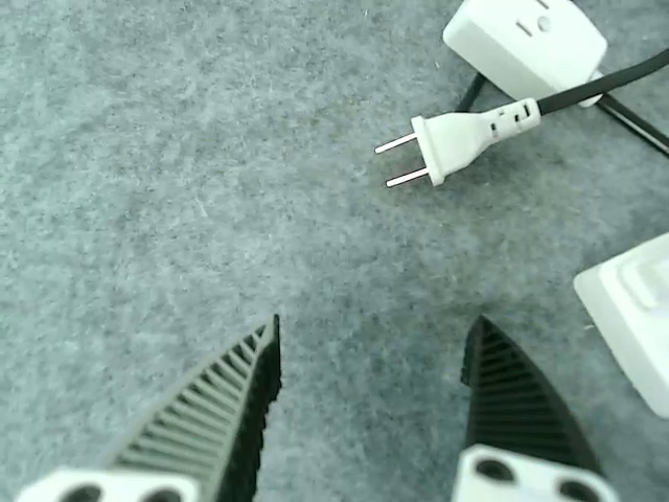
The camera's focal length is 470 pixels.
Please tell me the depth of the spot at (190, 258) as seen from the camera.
0.169 m

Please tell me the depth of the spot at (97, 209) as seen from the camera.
0.176 m

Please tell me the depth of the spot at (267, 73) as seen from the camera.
0.187 m

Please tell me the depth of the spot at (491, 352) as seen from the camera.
0.107 m

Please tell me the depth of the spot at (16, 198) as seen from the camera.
0.181 m

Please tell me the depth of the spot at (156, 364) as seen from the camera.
0.160 m

